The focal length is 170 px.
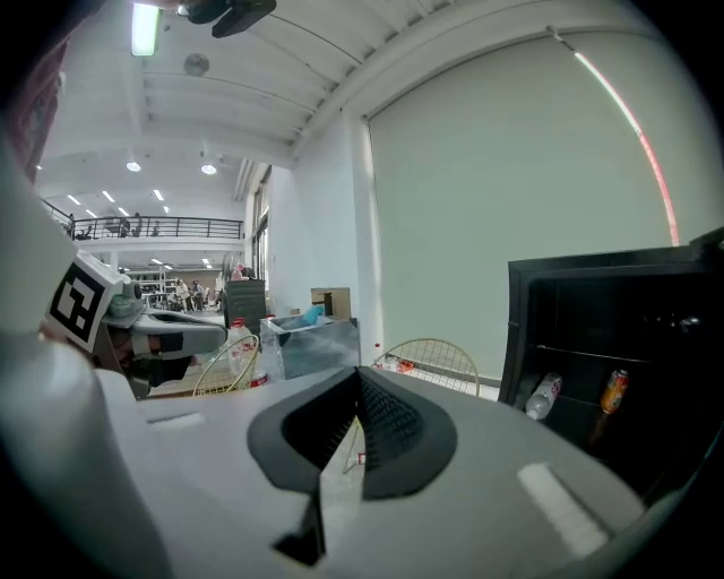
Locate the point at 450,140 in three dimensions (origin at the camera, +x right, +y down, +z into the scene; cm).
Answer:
(55.7, -85.9, 78.9)

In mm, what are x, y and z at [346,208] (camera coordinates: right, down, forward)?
(-93, -542, 1206)

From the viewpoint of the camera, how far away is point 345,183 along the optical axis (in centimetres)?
120.5

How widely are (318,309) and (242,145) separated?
2153 millimetres

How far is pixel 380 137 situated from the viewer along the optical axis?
1182mm

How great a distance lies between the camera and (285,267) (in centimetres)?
212.7

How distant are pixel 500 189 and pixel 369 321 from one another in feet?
3.647

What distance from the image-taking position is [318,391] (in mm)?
78

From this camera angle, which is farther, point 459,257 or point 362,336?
point 362,336

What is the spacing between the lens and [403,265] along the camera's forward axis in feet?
3.684

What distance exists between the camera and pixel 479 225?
0.755 meters

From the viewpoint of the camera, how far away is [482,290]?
2.512 ft

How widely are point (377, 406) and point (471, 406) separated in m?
0.050

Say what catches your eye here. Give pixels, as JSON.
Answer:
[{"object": "orange can", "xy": [613, 390]}, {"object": "clear soda bottle", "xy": [545, 395]}, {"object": "black fridge", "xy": [618, 338]}]

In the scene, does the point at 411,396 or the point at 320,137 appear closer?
the point at 411,396

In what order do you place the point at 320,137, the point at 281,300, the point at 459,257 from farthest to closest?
1. the point at 281,300
2. the point at 320,137
3. the point at 459,257

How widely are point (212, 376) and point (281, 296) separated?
131.8 centimetres

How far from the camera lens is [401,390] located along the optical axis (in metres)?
0.077
